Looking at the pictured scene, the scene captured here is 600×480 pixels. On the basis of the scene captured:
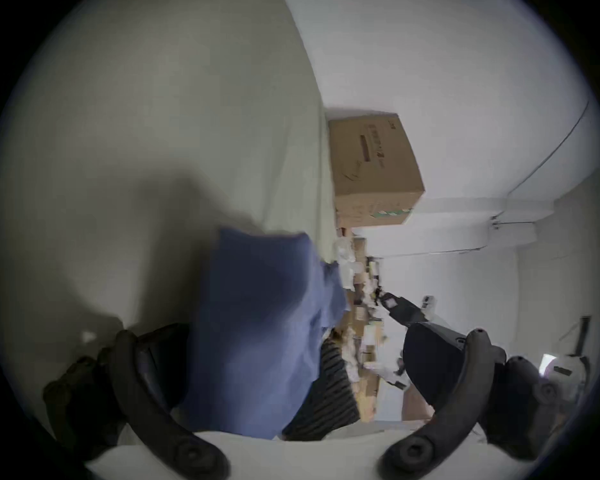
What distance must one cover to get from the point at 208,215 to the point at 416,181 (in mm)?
995

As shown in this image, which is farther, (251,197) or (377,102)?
(377,102)

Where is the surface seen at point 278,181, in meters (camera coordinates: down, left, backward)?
(-0.073, 0.027, -0.221)

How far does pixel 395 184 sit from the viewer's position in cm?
81.8

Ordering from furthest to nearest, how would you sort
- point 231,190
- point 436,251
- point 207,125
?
point 436,251 → point 231,190 → point 207,125

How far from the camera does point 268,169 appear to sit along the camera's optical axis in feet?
0.628

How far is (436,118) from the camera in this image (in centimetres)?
85.0

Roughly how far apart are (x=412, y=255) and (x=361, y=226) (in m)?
2.370

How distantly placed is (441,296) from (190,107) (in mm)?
3860

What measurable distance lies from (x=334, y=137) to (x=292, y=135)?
0.858m

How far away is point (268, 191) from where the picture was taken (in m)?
0.192

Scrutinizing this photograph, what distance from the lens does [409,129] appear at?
3.354ft

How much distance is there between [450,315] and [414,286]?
3.389 ft

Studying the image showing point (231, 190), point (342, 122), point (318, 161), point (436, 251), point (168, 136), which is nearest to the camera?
point (168, 136)

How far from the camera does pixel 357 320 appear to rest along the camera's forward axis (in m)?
1.415

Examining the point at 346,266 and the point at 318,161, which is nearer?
the point at 318,161

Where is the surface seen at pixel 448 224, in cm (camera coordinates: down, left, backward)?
(-26.8, -257.9, -248.6)

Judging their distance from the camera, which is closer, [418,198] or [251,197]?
[251,197]

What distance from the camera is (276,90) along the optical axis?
221 millimetres

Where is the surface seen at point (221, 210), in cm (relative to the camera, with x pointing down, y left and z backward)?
(-2.0, 5.3, -11.6)

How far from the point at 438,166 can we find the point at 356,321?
1661mm

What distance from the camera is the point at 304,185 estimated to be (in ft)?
1.162

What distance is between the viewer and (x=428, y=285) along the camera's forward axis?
273.9 cm
